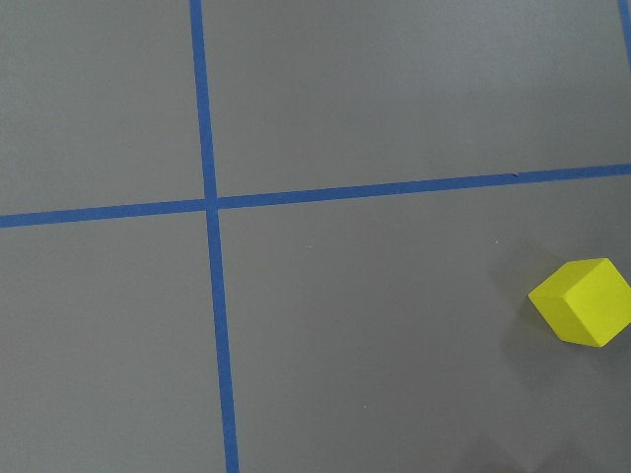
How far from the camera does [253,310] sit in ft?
1.24

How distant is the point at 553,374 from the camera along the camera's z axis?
39.1cm

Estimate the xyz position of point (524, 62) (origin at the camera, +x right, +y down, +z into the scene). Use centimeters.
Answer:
(19.1, -16.1, 41.8)

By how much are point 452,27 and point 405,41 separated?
46 mm

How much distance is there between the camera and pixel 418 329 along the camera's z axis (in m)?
0.39

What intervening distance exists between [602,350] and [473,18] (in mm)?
318

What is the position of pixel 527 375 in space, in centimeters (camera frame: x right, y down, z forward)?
(18.1, 11.7, 39.0)

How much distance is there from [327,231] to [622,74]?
12.44 inches

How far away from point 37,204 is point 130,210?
7.4 cm

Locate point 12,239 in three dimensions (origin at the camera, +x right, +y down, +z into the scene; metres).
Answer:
(-0.244, 0.001, 0.367)

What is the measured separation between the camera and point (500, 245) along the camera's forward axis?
1.309 ft

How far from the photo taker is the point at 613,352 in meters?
0.40

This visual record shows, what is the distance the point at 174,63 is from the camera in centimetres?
39.2

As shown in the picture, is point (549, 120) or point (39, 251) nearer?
point (39, 251)

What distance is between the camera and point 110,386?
1.186ft

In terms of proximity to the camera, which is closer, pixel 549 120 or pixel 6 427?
pixel 6 427

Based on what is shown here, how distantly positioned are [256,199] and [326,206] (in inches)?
2.34

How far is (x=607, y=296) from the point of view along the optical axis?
0.35m

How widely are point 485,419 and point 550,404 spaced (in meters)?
0.06

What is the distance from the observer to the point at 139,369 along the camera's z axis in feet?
1.20
